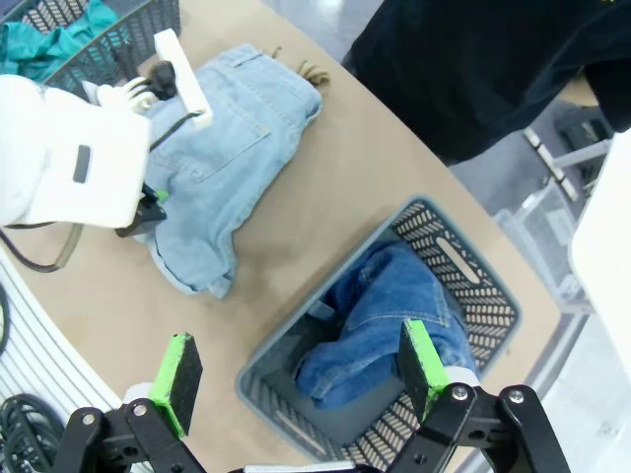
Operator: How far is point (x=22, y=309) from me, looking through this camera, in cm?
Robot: Approx. 51.9 centimeters.
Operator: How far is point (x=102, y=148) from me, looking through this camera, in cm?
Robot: Approx. 16.2 centimeters.
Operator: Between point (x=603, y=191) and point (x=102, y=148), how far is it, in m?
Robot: Approx. 0.940 meters.
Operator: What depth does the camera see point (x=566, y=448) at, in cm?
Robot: Approx. 112.0 centimeters.
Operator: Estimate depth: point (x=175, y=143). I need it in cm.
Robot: Approx. 39.2 centimeters.
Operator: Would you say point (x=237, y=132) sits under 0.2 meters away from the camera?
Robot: No.
